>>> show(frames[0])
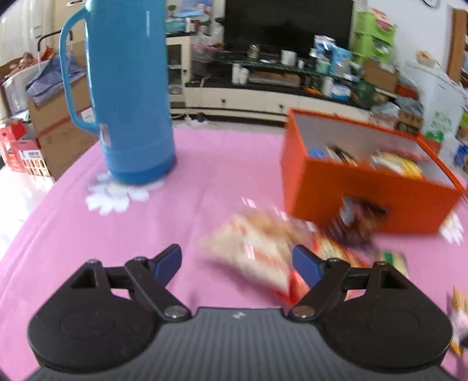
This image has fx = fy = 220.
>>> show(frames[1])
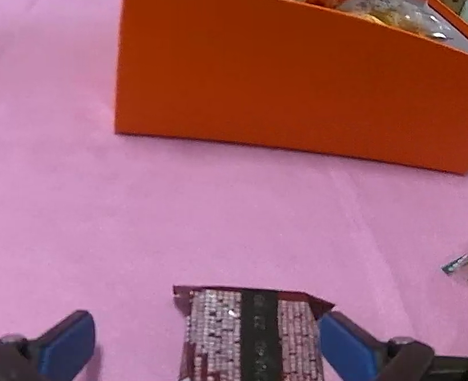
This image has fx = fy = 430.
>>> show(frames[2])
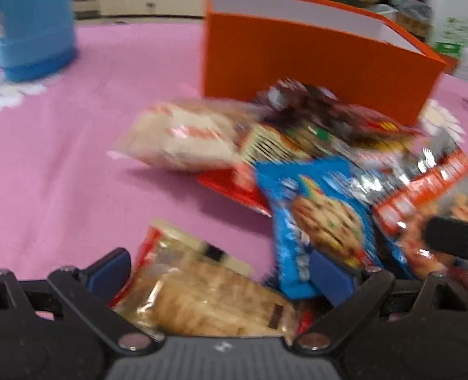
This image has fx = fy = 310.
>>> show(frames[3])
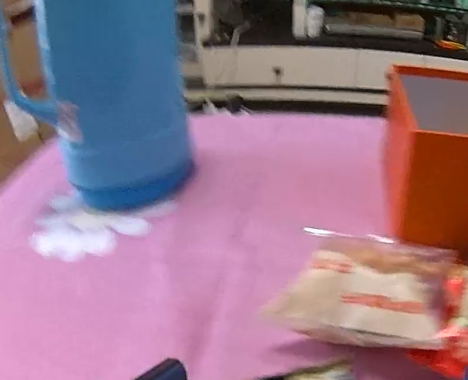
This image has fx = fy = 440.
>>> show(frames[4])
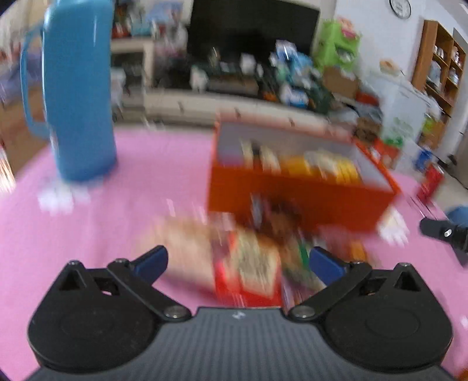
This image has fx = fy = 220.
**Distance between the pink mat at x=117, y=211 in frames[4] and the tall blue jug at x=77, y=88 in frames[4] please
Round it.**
Approximately 0.20 metres.

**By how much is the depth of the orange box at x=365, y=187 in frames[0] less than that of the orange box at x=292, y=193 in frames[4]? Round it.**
0.05 metres.

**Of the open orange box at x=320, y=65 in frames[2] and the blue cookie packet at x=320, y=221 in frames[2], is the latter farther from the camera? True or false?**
False.

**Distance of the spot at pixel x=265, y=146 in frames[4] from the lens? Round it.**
Approximately 0.40 metres.

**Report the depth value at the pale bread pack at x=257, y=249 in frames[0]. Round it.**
Approximately 0.18 metres.

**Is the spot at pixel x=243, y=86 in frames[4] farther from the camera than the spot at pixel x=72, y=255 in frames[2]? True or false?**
True.

